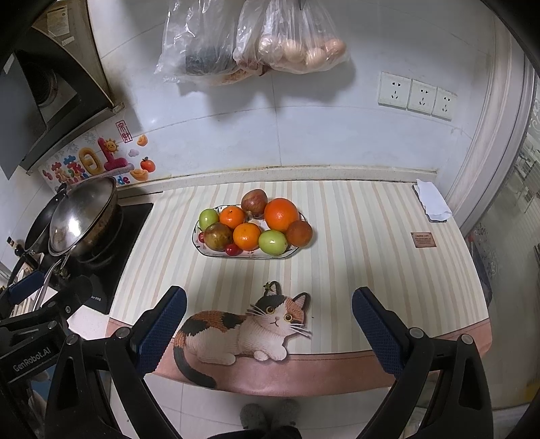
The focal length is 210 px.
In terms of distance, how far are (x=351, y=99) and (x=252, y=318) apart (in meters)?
0.55

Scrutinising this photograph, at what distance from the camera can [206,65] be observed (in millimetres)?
281

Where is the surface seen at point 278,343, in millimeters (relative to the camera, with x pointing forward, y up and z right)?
(347, -213, 20)

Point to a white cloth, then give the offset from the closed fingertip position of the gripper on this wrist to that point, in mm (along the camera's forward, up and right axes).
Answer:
(432, 201), offset (350, 121, 494)

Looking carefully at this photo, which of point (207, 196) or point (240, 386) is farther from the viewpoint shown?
point (207, 196)

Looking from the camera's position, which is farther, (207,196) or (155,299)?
(207,196)

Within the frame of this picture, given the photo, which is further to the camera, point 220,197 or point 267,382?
point 220,197

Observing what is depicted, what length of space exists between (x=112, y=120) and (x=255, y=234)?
1.911ft

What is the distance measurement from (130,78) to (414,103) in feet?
2.50

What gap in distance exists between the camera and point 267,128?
507mm

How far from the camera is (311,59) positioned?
28.7 cm

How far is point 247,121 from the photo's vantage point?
0.49 meters

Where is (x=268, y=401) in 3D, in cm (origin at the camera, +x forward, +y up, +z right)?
(81.2, -89.1, 0.3)

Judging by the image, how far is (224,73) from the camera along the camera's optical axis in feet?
1.06

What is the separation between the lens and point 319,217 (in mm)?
523

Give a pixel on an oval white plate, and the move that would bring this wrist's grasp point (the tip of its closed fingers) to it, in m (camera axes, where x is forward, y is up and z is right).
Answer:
(216, 253), offset (0.338, -0.019, -0.119)

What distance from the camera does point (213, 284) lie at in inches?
17.29

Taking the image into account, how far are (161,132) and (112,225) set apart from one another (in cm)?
31.0

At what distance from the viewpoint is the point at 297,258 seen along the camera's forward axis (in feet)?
1.50

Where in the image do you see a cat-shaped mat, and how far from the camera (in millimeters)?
(243,329), 371 millimeters

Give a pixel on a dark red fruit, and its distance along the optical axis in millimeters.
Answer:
[299, 233], 410 millimeters
